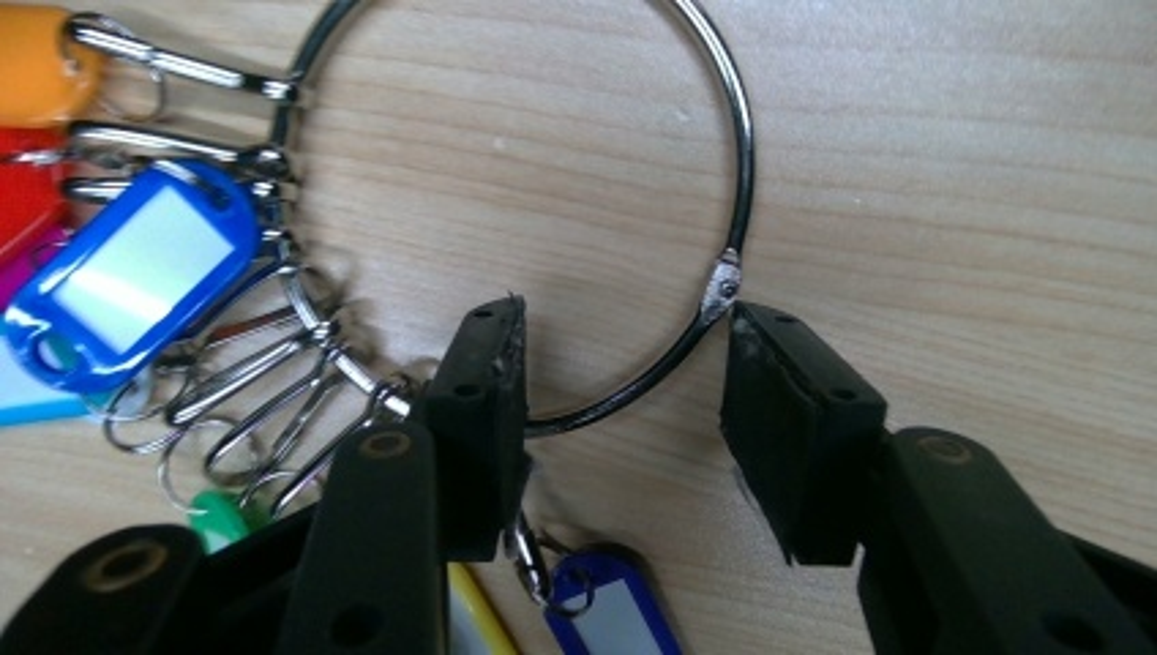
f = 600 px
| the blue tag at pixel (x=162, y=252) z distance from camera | 4 inches |
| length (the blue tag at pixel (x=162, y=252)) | 2 inches |
